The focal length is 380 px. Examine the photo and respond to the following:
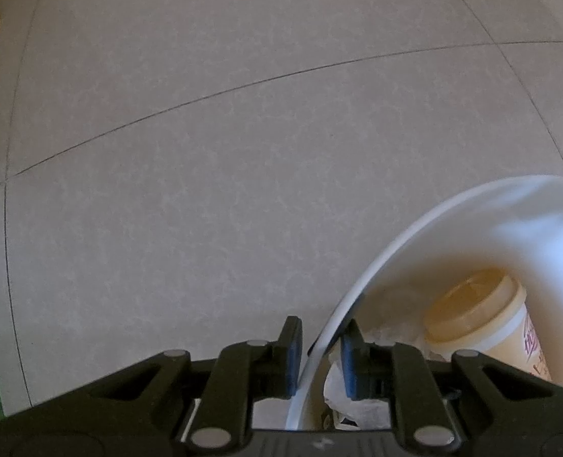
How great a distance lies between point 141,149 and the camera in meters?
0.38

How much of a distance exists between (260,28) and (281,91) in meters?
0.11

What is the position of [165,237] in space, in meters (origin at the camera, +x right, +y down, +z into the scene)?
(-0.113, 0.008, 0.355)

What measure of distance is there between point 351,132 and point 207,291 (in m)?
0.22

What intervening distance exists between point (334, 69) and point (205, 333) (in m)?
0.32

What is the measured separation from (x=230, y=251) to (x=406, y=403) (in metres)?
0.29

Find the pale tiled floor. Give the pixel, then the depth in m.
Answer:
(251, 124), 0.385 m

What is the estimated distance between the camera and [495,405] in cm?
6.1

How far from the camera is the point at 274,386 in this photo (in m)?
0.10

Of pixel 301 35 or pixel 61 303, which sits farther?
pixel 301 35

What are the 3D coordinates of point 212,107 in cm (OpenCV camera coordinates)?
(-7.7, -13.1, 39.2)

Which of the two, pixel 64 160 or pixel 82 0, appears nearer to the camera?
pixel 64 160

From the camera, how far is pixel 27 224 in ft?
1.20

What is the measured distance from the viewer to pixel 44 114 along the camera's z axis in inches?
15.98

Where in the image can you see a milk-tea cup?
(485,322)

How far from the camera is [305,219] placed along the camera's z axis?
35.6 cm

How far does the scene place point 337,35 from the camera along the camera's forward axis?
419 mm

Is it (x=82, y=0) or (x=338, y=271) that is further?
(x=82, y=0)

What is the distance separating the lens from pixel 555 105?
39.7 centimetres
